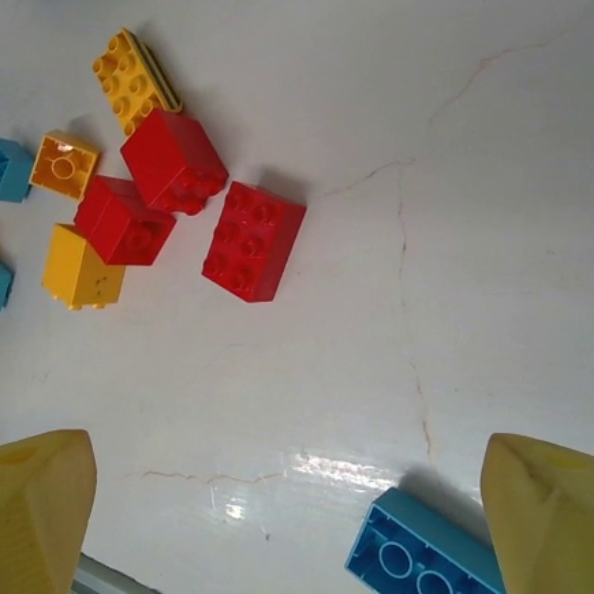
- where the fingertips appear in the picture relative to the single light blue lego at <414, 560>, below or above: above
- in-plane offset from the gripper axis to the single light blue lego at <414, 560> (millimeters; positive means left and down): (-46, 109)
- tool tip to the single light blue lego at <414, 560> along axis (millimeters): 56
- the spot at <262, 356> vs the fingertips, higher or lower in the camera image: higher
